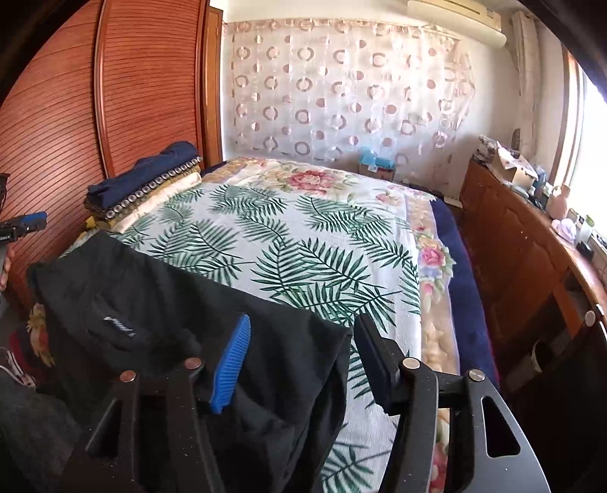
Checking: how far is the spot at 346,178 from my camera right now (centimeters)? About 134.2 centimeters
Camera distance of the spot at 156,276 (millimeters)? About 282 millimeters
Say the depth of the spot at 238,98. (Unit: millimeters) About 1871 millimeters
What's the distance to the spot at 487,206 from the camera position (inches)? About 50.8 inches
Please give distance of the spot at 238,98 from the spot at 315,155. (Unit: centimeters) About 98.3 centimeters
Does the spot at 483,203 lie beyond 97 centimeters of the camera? Yes
